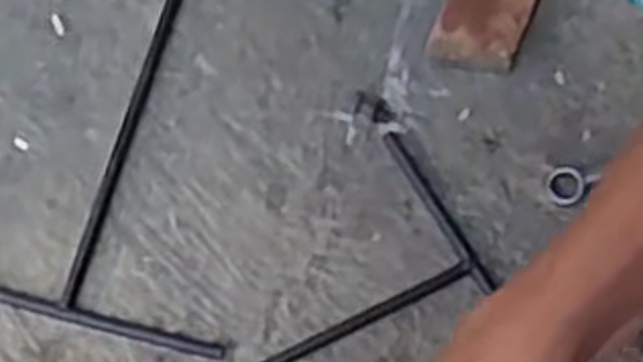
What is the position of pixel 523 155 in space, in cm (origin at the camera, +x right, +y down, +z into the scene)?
(11.7, -1.5, 71.5)

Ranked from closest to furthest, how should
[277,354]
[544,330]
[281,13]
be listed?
[544,330] → [277,354] → [281,13]

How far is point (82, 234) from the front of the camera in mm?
720

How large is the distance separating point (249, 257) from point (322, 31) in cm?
14.5

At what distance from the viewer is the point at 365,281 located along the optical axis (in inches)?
27.51

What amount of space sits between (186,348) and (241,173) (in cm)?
10.5

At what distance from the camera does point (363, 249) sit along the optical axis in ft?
2.316

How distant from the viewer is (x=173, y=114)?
73.7 cm

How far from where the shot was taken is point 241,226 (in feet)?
2.349

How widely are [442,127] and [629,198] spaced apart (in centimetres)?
29.7

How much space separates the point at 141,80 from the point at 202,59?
0.038m

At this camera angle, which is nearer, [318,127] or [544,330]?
[544,330]

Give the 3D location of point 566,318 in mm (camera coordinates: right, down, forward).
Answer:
(85, 47, 428)

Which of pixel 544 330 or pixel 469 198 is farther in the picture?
pixel 469 198

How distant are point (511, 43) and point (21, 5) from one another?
0.983ft

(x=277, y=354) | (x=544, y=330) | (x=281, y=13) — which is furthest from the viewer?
(x=281, y=13)

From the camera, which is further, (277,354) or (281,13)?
(281,13)

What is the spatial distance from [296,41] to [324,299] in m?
0.160

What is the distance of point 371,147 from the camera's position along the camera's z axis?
0.723m

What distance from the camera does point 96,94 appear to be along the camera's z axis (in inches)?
29.43

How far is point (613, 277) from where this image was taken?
42.9 centimetres

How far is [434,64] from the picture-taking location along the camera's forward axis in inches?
28.88

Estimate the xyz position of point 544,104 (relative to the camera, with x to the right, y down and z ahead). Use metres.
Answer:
(0.130, -0.045, 0.724)
